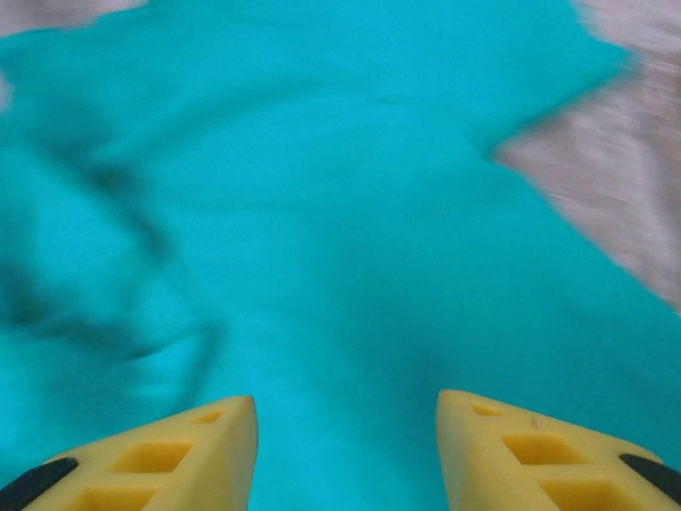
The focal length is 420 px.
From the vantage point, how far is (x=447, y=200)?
0.559 ft

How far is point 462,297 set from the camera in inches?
6.30

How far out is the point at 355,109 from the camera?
18.5 centimetres

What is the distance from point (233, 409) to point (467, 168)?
0.135 metres

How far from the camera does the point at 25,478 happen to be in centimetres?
6.0

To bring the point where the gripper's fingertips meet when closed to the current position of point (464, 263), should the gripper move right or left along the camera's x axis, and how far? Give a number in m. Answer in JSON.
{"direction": "right", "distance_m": 0.047}

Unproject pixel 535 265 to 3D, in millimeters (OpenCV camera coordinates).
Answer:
(75, 4, 161)

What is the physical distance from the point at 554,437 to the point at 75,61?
253mm

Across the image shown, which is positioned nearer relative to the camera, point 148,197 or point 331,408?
point 331,408

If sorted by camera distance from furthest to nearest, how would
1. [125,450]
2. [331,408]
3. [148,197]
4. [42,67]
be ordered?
[42,67], [148,197], [331,408], [125,450]

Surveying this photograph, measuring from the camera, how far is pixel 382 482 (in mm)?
145

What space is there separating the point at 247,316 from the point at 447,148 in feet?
0.357

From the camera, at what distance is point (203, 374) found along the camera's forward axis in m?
0.158

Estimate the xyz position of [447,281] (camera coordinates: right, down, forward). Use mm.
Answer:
(41, 10, 162)

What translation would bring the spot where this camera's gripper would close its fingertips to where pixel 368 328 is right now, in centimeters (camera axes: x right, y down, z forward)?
(0.9, -0.8, 6.6)

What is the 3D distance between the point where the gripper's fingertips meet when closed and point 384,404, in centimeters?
6.3

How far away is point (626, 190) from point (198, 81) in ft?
0.642

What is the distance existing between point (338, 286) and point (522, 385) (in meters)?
0.077

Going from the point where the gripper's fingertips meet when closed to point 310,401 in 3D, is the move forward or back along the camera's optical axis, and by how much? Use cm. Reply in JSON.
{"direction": "forward", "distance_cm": 6.0}

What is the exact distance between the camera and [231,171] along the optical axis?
18.3 cm

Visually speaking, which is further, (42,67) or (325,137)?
(42,67)

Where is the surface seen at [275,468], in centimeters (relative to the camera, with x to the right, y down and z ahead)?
(-2.4, 7.6, 14.8)

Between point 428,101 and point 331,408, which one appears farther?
point 428,101

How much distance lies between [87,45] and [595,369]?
0.896ft

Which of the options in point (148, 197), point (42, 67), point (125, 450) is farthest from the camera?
point (42, 67)

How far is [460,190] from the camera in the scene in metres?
0.171

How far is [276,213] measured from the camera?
17.6cm
